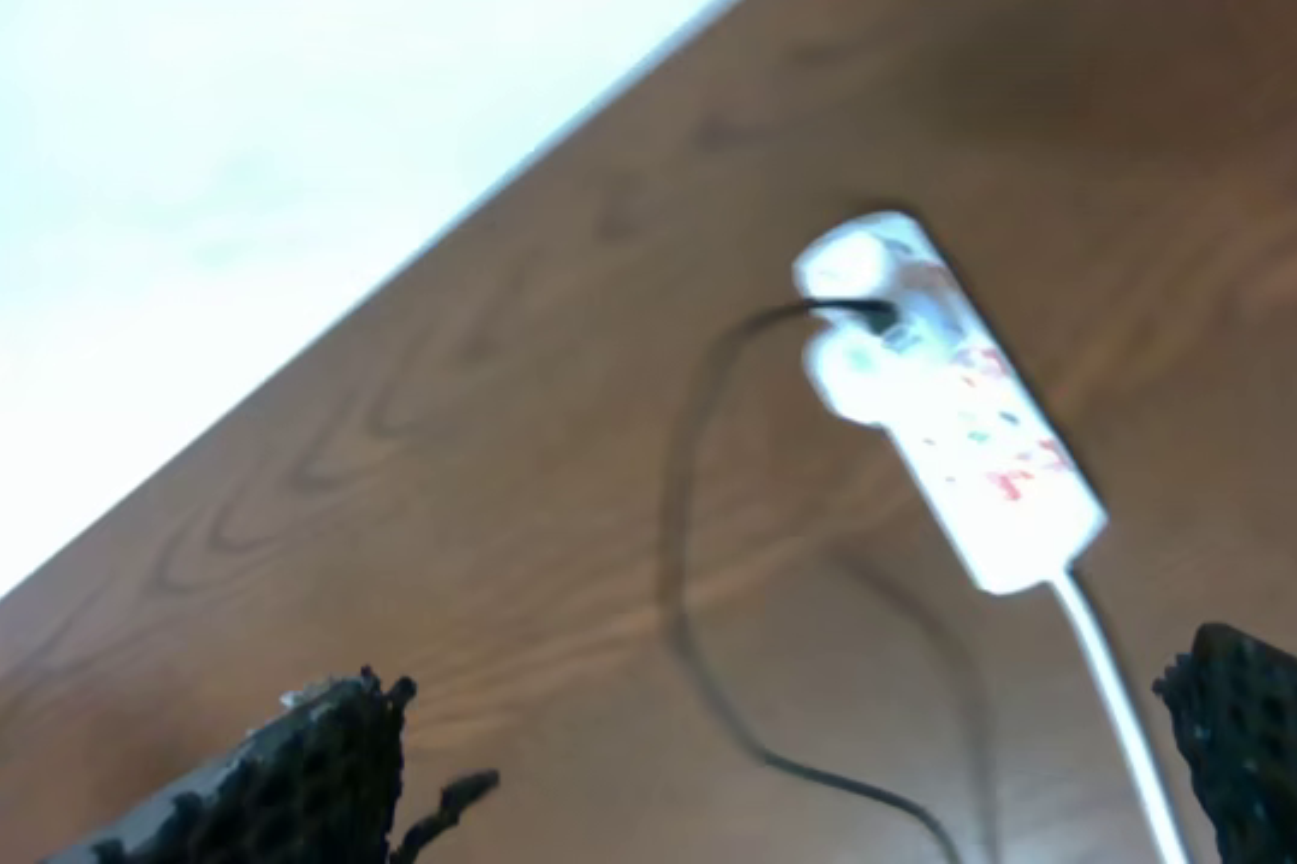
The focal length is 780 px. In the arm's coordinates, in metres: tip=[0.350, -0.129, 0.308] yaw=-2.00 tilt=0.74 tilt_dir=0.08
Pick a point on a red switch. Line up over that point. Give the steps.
Red switch: pixel (1004, 451)
Spot straight below the gripper: (1028, 620)
Gap right in the picture ≈ -0.004 m
Gap up in the picture ≈ 0.081 m
Picture right, in the arm's axes = (cos(yaw), sin(yaw)) = (cos(-2.00), sin(-2.00)) = (-0.416, -0.909)
Picture up, in the arm's axes = (-sin(yaw), cos(yaw)) = (0.909, -0.416)
Move = gap right × picture right + gap up × picture up = -0.004 × (-0.416, -0.909) + 0.081 × (0.909, -0.416) = (0.075, -0.030) m
Goal = tip + move = (0.350, -0.129) + (0.075, -0.030) = (0.425, -0.159) m
Distance to move = √(0.075² + (-0.030)²) = 0.081 m
Lined up already (within 0.02 m)? 0.081 ≥ 0.02, so no
